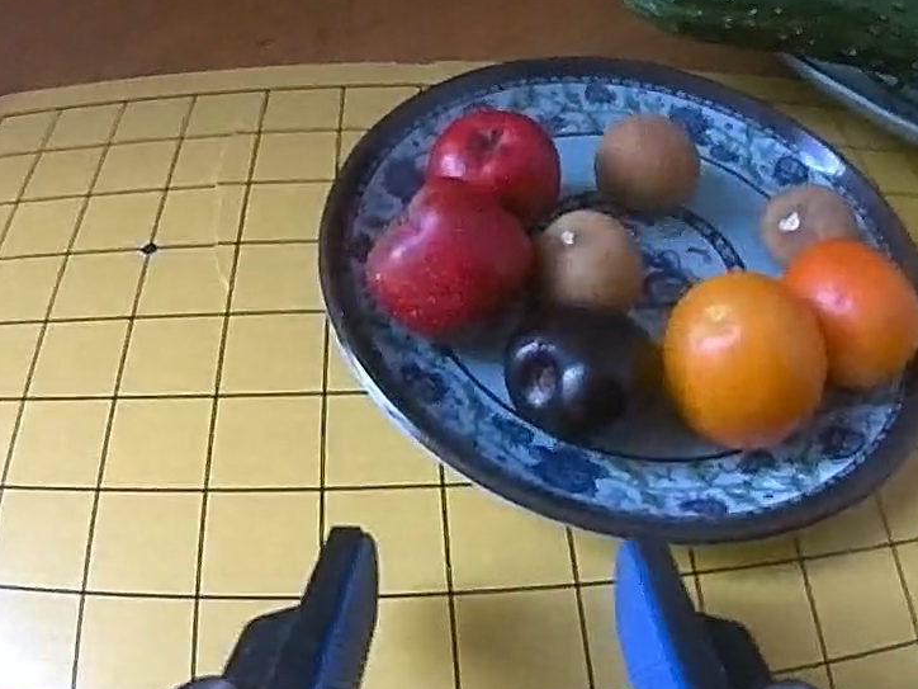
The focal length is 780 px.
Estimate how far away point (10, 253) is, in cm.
17.9
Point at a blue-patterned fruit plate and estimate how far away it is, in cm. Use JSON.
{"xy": [646, 479], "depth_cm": 14.7}
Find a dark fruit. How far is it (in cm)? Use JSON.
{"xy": [575, 369], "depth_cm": 13.6}
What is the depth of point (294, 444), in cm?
15.3
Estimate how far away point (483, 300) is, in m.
0.148
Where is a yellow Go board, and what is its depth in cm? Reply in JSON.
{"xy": [89, 438], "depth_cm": 14.9}
